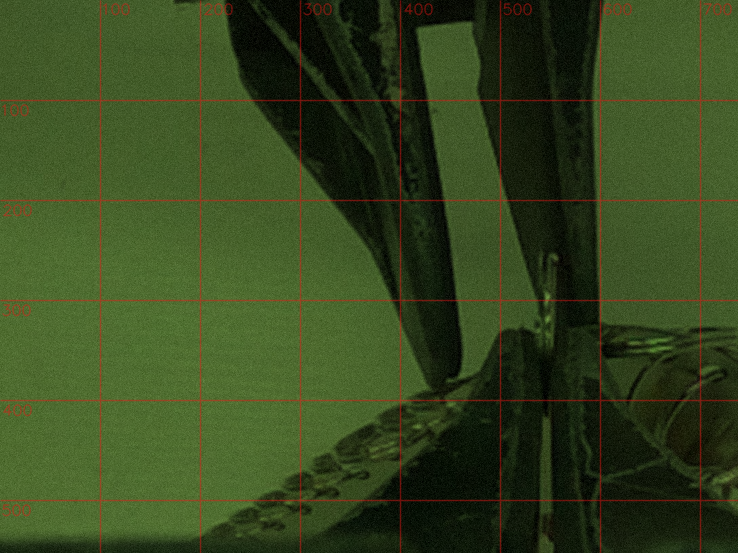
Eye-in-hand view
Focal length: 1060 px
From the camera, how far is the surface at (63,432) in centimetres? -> 30.1cm
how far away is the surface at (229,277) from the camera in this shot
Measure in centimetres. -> 33.1cm
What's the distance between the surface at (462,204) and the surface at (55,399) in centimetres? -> 13.2cm
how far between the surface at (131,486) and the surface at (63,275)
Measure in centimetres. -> 7.5cm
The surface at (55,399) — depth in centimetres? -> 30.8cm
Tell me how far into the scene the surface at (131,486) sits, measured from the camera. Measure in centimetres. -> 29.1cm
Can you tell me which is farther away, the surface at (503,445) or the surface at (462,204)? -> the surface at (462,204)
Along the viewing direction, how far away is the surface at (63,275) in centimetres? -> 33.4cm
